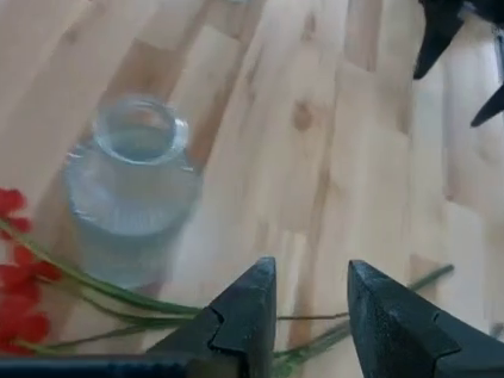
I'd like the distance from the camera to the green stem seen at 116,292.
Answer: 22.2 centimetres
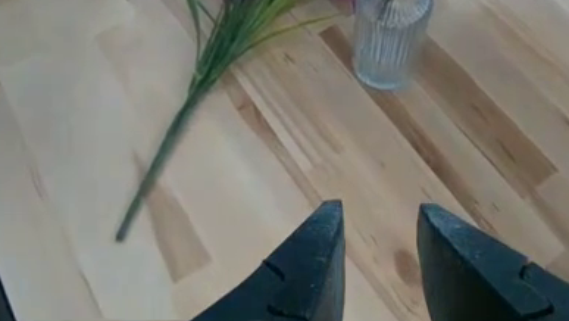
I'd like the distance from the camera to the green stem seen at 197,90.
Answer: 41.5 centimetres
